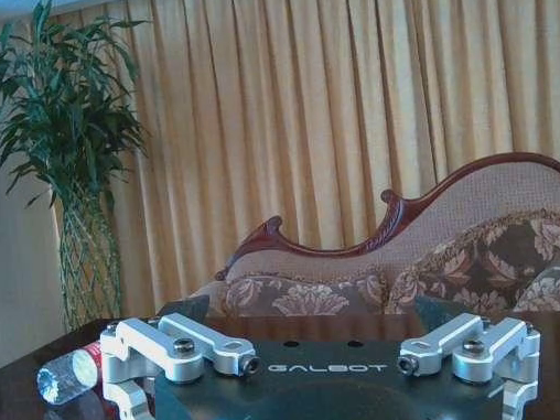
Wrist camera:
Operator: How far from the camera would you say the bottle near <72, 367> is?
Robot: 0.66 meters
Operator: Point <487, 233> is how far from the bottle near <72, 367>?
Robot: 1.45 meters
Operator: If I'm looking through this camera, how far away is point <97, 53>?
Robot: 2.68 meters
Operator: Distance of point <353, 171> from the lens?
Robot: 2.51 meters
